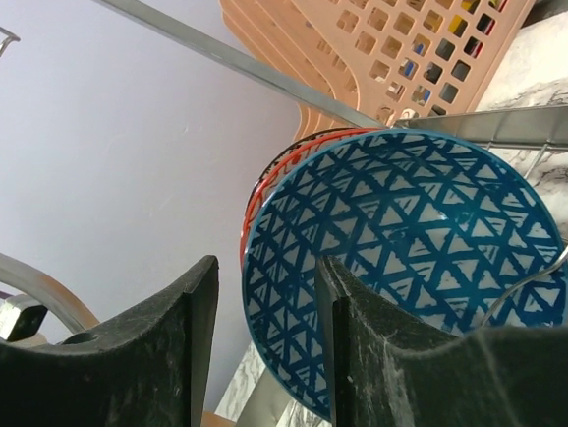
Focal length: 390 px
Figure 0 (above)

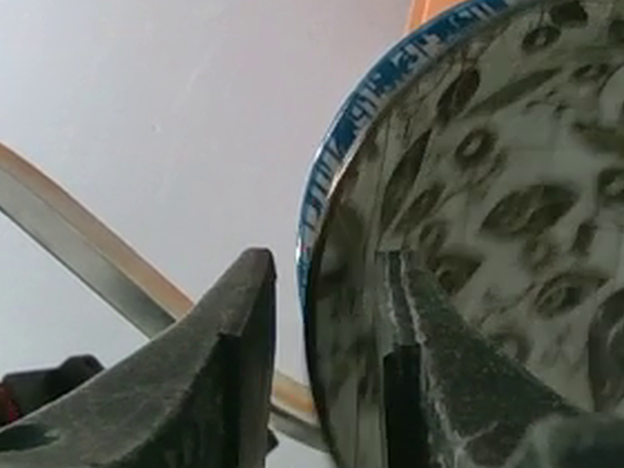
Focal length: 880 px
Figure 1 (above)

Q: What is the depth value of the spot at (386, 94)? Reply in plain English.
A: It's 14.5cm away.
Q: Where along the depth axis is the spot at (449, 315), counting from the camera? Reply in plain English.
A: That's 10.9cm.
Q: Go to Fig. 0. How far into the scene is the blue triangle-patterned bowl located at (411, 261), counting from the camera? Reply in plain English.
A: Estimated at 18.4cm.
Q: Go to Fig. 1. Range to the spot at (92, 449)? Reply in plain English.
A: Its depth is about 6.9cm.
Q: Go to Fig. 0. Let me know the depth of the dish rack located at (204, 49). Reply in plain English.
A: That's 24.4cm.
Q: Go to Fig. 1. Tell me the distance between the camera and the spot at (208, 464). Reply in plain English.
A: Its depth is about 10.3cm.
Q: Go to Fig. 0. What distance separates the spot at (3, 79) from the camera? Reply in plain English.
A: Around 60.0cm.
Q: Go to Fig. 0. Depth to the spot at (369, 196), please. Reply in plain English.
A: That's 17.9cm.
